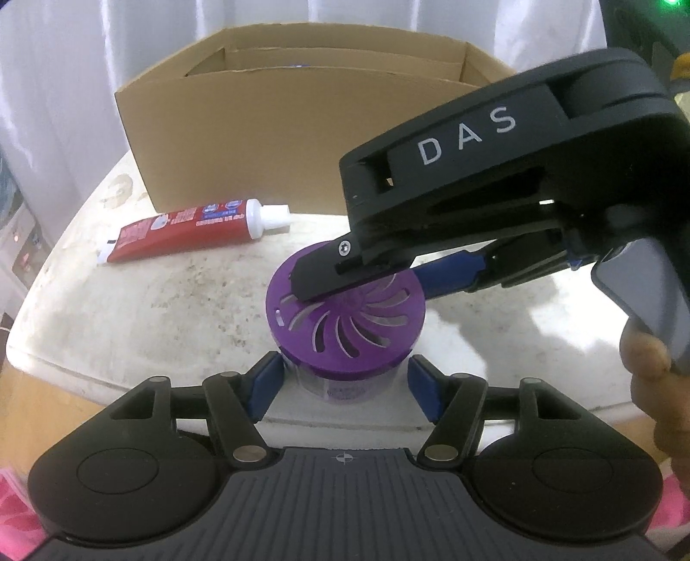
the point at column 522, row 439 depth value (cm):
6.3
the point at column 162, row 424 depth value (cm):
6.7
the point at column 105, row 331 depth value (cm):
18.5
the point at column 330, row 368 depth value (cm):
11.0
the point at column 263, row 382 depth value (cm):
11.4
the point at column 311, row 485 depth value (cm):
5.4
